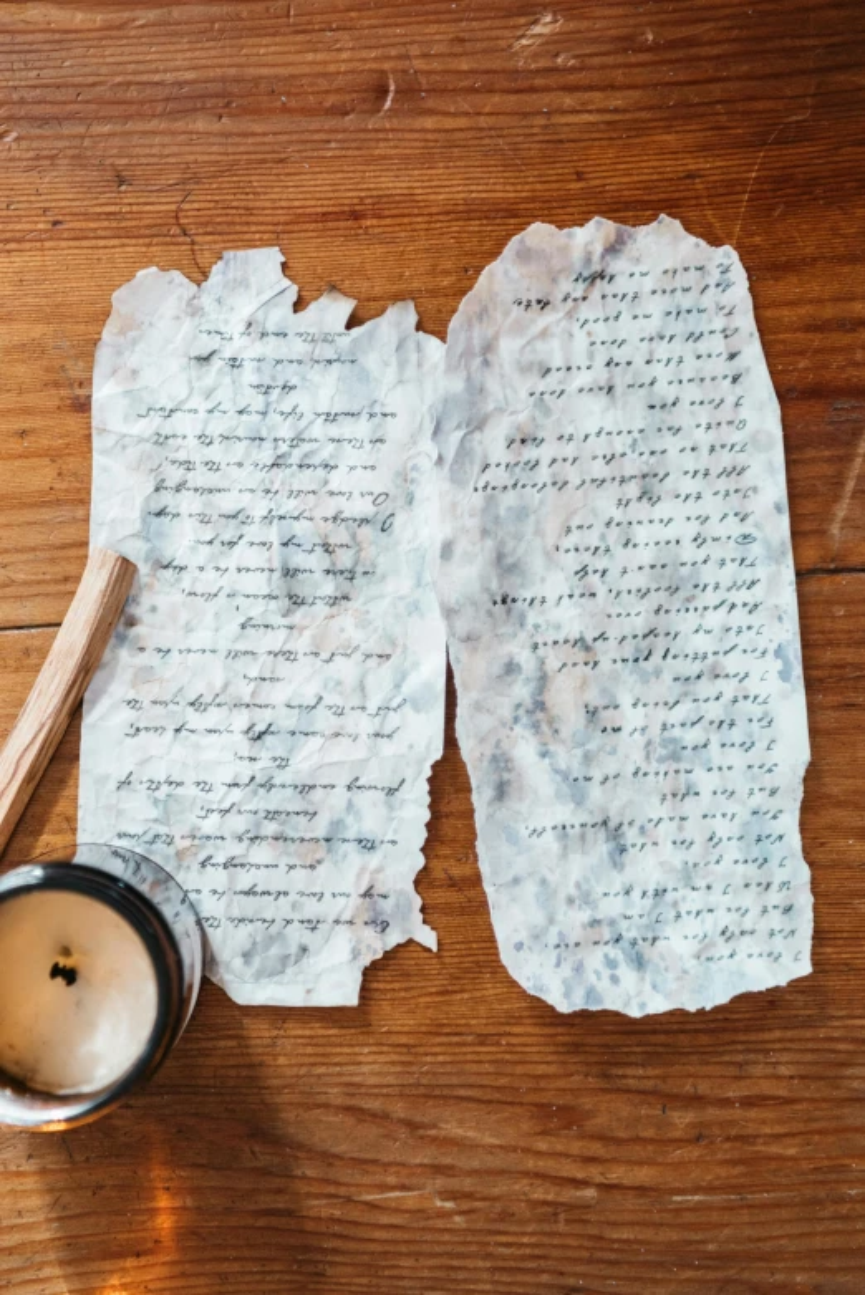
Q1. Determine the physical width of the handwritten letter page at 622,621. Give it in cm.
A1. 11.9 centimetres

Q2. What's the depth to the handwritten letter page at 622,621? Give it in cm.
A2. 43.2 centimetres

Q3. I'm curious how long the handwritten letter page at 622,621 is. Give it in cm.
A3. 27.0 centimetres

